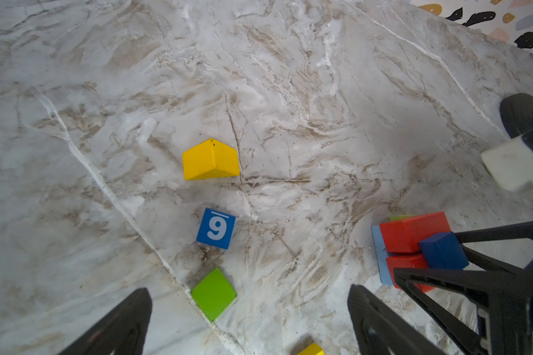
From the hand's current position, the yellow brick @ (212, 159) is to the left.
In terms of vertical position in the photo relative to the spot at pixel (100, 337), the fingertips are further up.
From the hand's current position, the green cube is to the left.
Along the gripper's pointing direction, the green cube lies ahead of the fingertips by 5.4 centimetres.
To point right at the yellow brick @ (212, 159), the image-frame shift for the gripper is up.
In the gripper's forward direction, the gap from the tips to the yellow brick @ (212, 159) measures 11.7 centimetres.
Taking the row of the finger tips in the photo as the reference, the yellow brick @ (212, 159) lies above it.
